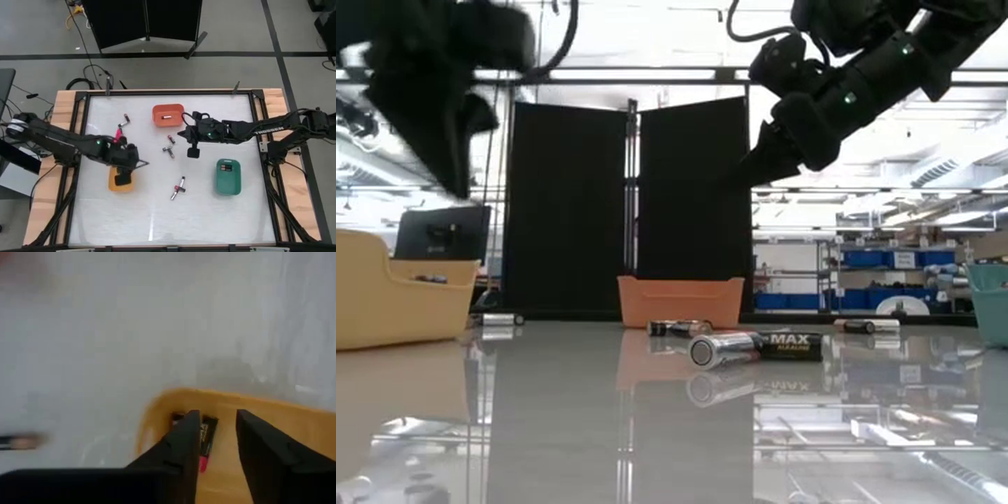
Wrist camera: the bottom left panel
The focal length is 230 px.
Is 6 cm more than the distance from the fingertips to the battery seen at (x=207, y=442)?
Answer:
Nope.
